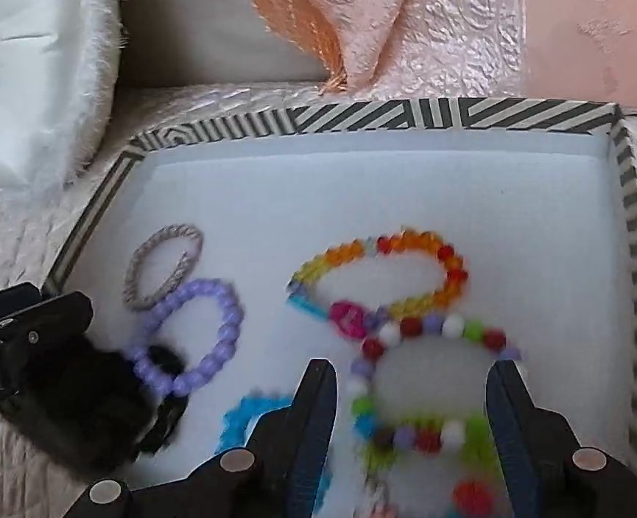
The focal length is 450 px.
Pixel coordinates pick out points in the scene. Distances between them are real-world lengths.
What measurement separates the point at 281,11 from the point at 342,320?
0.693 feet

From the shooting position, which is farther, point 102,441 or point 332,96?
point 332,96

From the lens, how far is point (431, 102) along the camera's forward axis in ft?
0.710

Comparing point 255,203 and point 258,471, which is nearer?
point 258,471

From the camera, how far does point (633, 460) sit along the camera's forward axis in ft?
0.346

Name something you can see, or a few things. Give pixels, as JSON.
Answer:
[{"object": "rainbow bracelet", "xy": [386, 274]}, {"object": "multicolour bead bracelet", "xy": [437, 385]}]

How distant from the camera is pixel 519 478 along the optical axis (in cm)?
7.5

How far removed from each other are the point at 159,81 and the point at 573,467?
1.806 feet

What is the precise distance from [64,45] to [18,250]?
0.206 m

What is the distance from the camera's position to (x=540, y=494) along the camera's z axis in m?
0.065

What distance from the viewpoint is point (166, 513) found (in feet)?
0.237

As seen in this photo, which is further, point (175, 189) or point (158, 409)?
point (175, 189)

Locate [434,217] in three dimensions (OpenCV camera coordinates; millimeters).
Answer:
(56, -20, 217)

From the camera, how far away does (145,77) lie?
19.58 inches

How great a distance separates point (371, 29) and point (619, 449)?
26.4 centimetres

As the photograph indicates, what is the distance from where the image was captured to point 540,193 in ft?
0.658

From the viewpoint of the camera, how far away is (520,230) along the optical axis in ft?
0.637

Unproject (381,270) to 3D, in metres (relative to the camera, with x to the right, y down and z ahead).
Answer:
(0.030, 0.005, 0.211)
